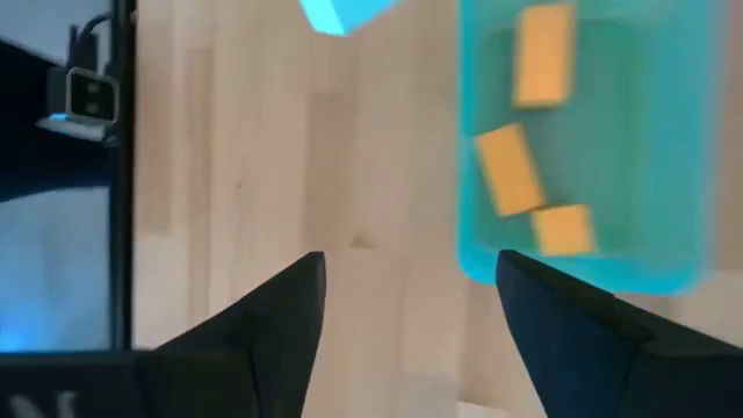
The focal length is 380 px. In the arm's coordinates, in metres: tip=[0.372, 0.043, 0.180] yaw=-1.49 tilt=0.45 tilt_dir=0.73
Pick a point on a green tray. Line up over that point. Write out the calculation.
Green tray: pixel (581, 152)
Where the gripper would land: (451, 231)
Gap right in the picture ≈ 0.091 m
Gap up in the picture ≈ 0.058 m
Picture right, in the arm's axes = (cos(yaw), sin(yaw)) = (cos(-1.49), sin(-1.49)) = (0.081, -0.997)
Picture up, in the arm's axes = (-sin(yaw), cos(yaw)) = (0.997, 0.081)
Move = gap right × picture right + gap up × picture up = 0.091 × (0.081, -0.997) + 0.058 × (0.997, 0.081) = (0.065, -0.086) m
New position = tip + move = (0.372, 0.043) + (0.065, -0.086) = (0.437, -0.043) m
Distance to move = √(0.065² + (-0.086)²) = 0.108 m
Already lined up (within 0.02 m)? 0.108 ≥ 0.02, so no
